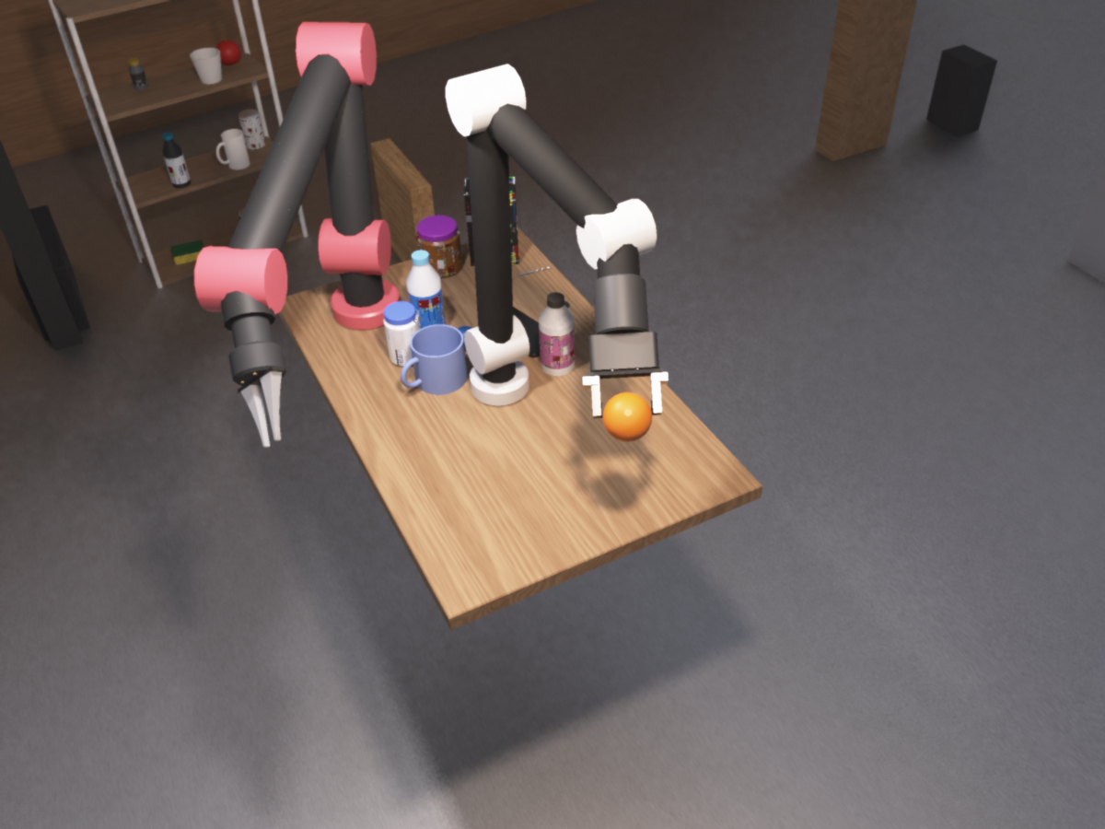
Query: Between the jar seen at [440, 243] and the surface at [251, 655], which is at greater depth?
Result: the surface at [251, 655]
Query: Which would the camera see as farther away: the surface at [733, 614] or the mug seen at [440, 367]?
Result: the surface at [733, 614]
Query: Work out how far the mug seen at [440, 367] is from the bottle seen at [556, 336]. Roughly is fine. Don't use digits.
Result: twenty centimetres
Query: How much extra distance from the camera does the surface at [860, 83] have compared with the surface at [708, 373]? Roughly is fine. Don't use digits.
Result: seventy-five centimetres
Query: How far apart are the surface at [708, 373] and the jar seen at [440, 243] in real space, point to point? Roughly is fine. Don't use digits.
Result: one hundred twenty-eight centimetres
Query: Which of the surface at [447, 267] or the surface at [561, 335] is the shorter distance from the camera?
Result: the surface at [561, 335]
